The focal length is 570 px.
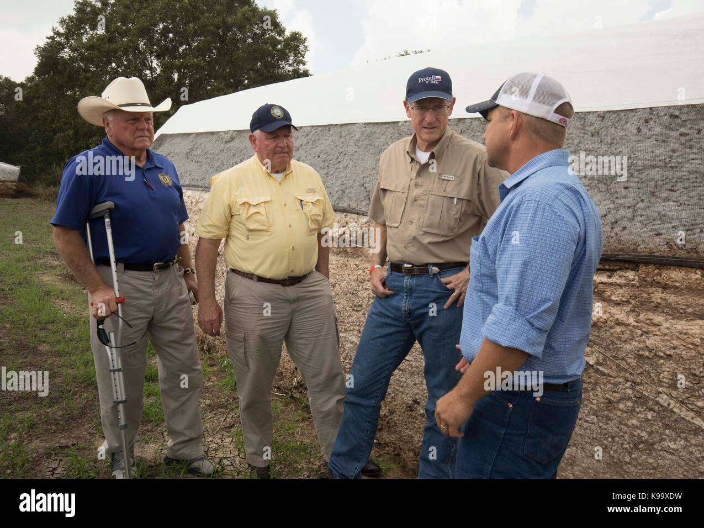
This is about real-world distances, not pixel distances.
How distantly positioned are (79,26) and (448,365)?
25550 mm

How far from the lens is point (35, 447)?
4.19 m

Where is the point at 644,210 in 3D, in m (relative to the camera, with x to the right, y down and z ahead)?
(1.62, -0.30, 3.16)

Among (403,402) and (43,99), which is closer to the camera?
(403,402)

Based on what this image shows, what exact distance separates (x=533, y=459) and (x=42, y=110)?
26532 mm

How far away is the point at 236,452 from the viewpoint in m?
4.18

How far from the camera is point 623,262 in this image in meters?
3.20

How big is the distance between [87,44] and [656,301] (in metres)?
23.9

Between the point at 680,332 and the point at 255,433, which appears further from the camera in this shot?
the point at 255,433

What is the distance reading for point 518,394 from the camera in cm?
192

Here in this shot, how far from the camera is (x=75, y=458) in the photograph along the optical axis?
3956 mm

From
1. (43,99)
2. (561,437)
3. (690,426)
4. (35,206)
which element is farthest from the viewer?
(43,99)

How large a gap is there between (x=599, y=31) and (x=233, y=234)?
114 inches

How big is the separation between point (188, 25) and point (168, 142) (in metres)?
17.1

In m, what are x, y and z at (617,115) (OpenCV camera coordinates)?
(1.62, -0.91, 3.49)

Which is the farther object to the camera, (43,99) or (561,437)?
(43,99)

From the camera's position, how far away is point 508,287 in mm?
1772

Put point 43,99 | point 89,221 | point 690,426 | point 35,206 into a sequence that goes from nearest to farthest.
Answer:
point 690,426
point 89,221
point 35,206
point 43,99

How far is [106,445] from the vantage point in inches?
143

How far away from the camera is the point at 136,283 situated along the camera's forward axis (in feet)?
11.5

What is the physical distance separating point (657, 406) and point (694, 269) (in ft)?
2.41

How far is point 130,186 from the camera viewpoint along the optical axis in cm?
345

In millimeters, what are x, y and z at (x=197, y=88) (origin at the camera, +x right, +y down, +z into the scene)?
(-6258, -7121, 23173)
